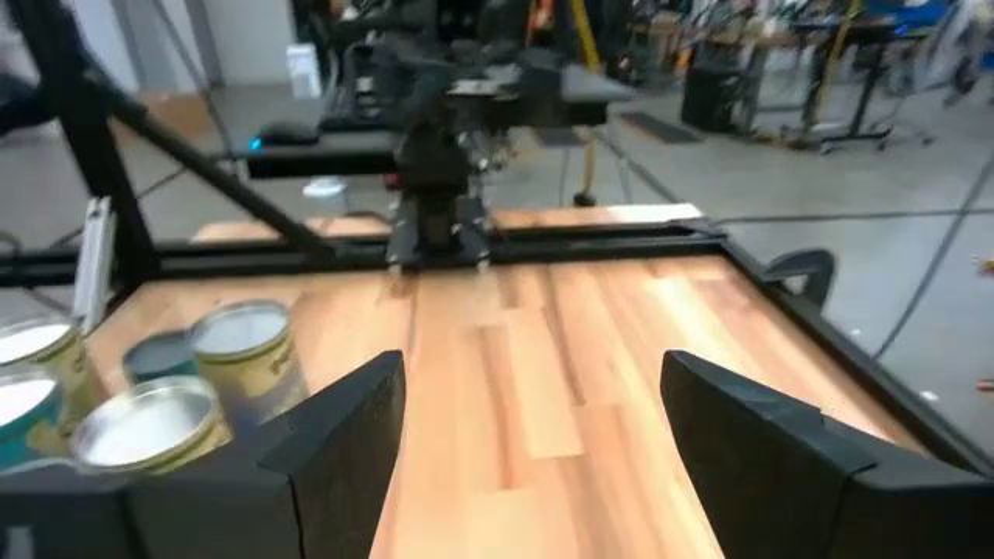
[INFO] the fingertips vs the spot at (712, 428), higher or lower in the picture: higher
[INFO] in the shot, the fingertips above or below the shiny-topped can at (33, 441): above
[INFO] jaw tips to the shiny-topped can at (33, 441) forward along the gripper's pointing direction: 13.6 centimetres
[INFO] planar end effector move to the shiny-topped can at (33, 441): left 27.2 centimetres / down 12.8 centimetres
